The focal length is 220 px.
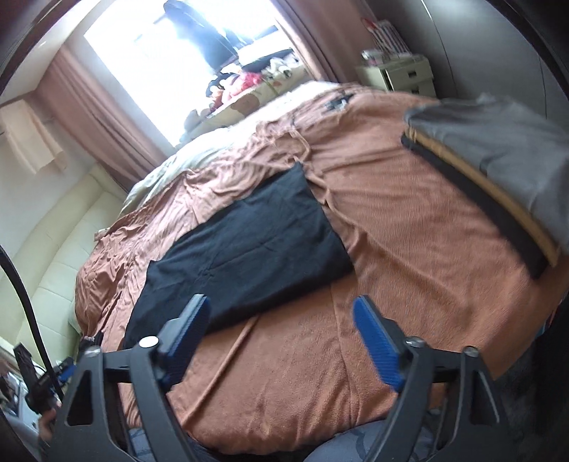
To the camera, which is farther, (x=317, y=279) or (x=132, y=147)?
(x=132, y=147)

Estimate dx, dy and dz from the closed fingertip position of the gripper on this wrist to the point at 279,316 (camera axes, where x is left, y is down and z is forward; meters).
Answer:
(0.006, 0.066, 0.158)

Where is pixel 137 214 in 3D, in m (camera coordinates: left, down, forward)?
(0.847, -0.146, 1.108)

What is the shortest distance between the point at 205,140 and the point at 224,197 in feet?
2.774

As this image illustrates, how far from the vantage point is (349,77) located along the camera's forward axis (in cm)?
122.1

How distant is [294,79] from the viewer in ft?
4.341

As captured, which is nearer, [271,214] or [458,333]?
[458,333]

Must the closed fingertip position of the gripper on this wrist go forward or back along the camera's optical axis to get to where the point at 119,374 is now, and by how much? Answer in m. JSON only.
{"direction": "back", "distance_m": 0.071}

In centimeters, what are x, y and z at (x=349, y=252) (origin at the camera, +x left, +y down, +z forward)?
(-8.9, 1.8, 29.6)

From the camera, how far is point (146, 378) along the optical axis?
0.055 metres

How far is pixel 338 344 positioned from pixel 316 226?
0.630ft

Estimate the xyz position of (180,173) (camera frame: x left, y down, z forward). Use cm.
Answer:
(54.8, -35.2, 108.2)

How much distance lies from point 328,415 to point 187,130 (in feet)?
6.025

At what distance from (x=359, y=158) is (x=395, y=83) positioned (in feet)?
3.304

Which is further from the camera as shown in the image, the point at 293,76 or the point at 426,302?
the point at 293,76

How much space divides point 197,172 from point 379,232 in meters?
1.016

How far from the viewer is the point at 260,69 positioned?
1371 mm

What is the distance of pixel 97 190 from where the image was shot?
1.394 meters

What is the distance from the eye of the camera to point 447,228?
0.236 m

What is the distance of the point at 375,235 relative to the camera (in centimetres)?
29.6

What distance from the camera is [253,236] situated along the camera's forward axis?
44.8 cm

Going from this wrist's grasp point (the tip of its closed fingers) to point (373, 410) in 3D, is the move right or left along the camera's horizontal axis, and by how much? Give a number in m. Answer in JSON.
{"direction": "right", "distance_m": 0.085}

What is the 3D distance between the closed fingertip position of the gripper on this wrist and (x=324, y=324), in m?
0.140

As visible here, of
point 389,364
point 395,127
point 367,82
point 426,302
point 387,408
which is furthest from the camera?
point 367,82

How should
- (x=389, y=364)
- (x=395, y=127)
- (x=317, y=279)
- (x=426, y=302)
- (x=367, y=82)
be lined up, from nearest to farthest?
(x=389, y=364)
(x=426, y=302)
(x=317, y=279)
(x=395, y=127)
(x=367, y=82)

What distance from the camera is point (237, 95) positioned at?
1.487 meters

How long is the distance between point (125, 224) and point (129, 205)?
0.465 ft
